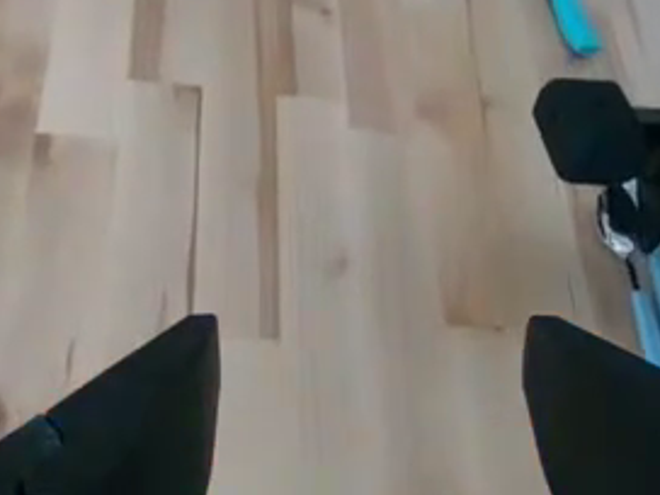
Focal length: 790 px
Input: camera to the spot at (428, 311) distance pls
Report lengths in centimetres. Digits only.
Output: 41.9
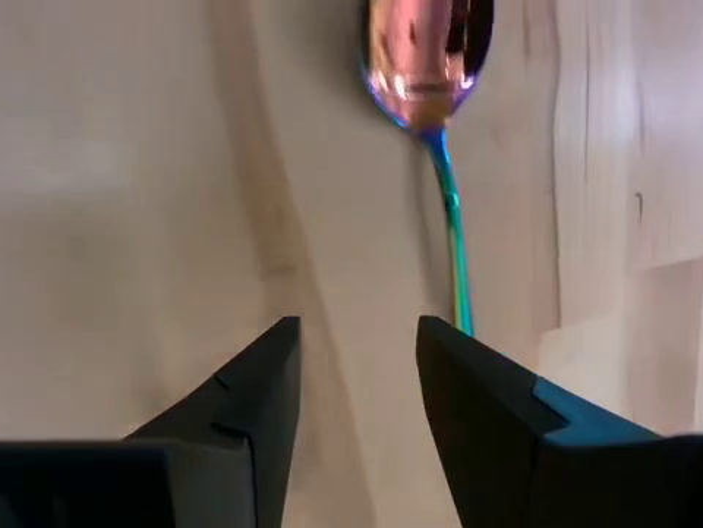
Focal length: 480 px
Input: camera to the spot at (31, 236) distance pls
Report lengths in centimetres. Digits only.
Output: 12.8
